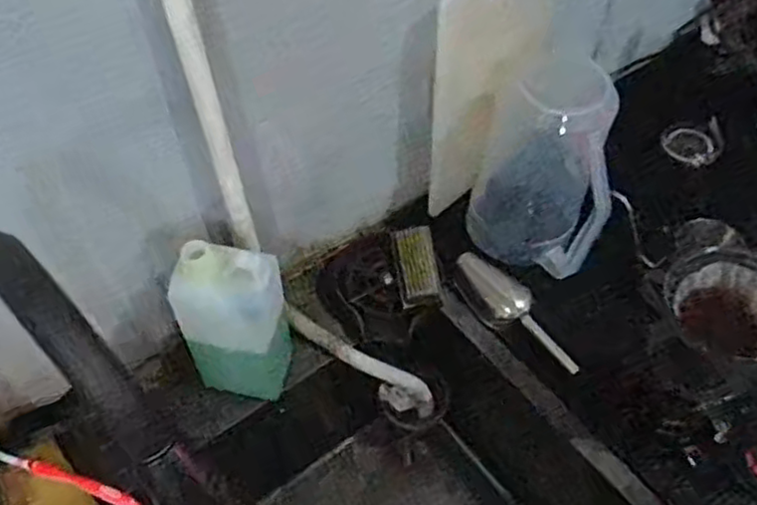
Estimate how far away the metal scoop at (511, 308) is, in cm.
78.0
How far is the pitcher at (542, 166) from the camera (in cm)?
76.2
